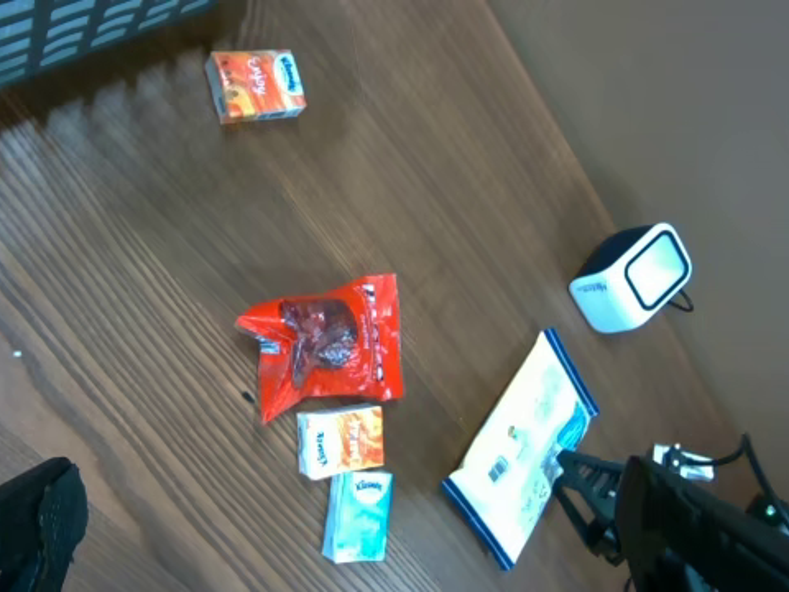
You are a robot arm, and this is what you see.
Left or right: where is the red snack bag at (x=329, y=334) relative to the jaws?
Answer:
Left.
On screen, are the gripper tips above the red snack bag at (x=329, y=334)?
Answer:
No.
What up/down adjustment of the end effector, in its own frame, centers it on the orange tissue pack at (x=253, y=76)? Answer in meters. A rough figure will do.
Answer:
You'd move 0.04 m up.
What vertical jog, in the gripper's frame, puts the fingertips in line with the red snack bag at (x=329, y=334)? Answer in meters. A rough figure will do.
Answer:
It's 0.14 m down in the gripper's frame.
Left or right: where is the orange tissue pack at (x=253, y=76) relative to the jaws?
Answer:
Left.
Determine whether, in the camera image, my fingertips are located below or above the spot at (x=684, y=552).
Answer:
In the camera image, the fingertips are above the spot at (x=684, y=552).
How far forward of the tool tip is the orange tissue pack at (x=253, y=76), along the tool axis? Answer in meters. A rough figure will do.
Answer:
Close to 0.40 m.
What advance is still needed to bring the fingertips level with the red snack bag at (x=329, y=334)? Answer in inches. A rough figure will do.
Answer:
12 in along the approach axis.
